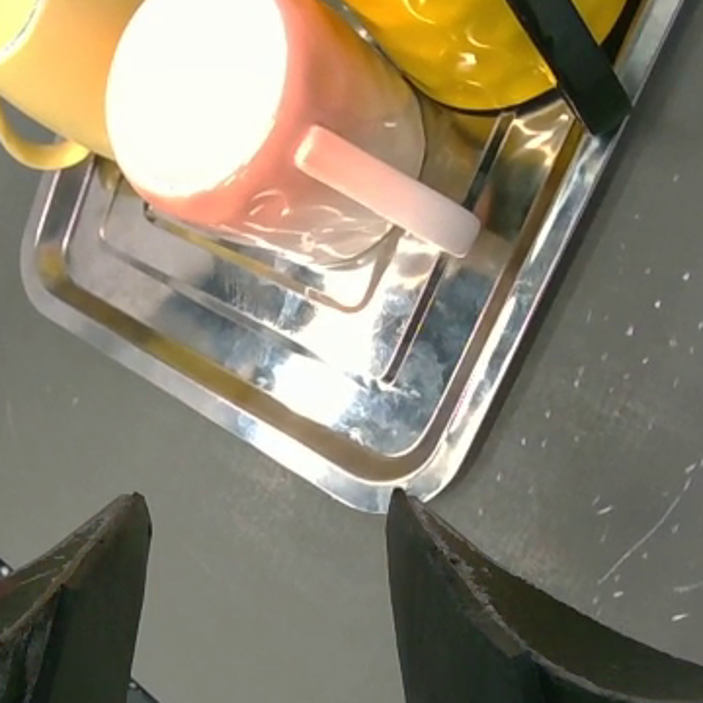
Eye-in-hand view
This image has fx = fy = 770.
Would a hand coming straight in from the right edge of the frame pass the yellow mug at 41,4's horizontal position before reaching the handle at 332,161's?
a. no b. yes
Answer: a
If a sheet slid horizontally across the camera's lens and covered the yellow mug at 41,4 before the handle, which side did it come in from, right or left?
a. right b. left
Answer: b
